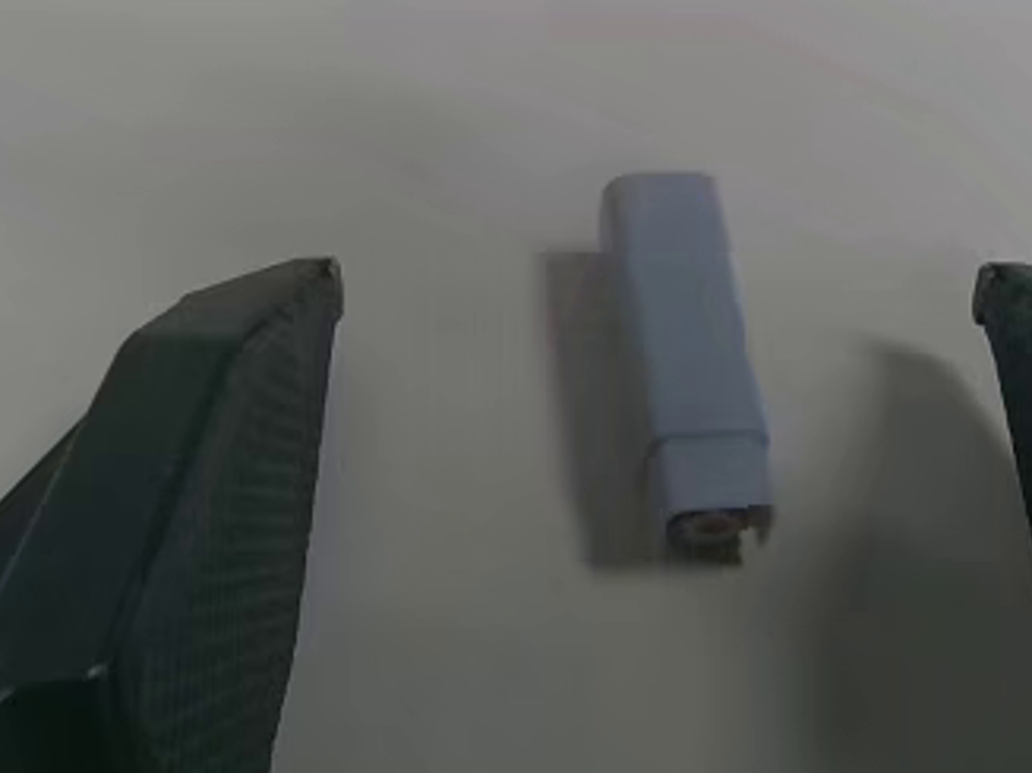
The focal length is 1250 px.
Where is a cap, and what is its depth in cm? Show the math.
Location: (689, 354)
Endpoints: (653, 176), (729, 563)
Size in pixels = √((729 - 653)² + (563 - 176)²) = 394 px
True size ≈ 3.3 cm
Depth = focal length × true size / size in pixels = 1250 × 3.3 / 394 = 10.5 cm
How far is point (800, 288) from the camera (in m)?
0.115
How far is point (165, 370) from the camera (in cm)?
7.4
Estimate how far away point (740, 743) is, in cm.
8.9
